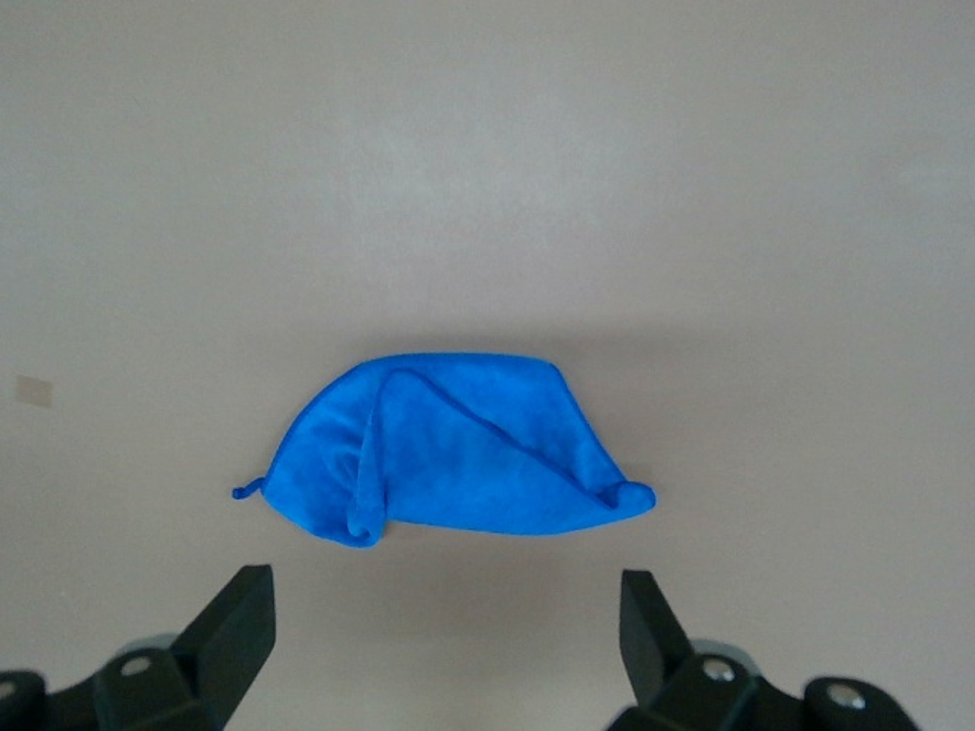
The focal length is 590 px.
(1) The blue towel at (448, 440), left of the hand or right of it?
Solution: Should be left.
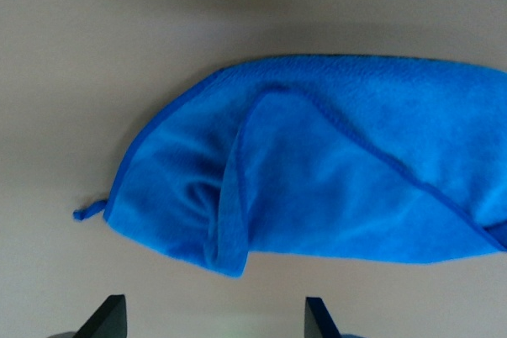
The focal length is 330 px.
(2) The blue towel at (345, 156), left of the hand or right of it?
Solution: Should be right.
